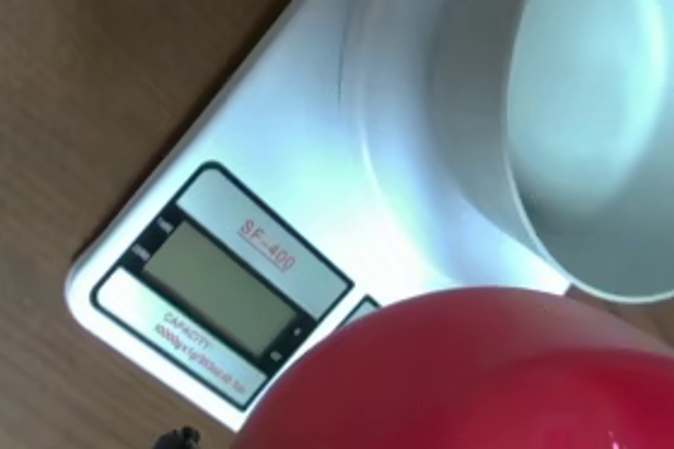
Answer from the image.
For the display at pixel (208, 281), the width is 18 mm.
Seen from the camera, the display at pixel (208, 281) lies at a depth of 237 mm.
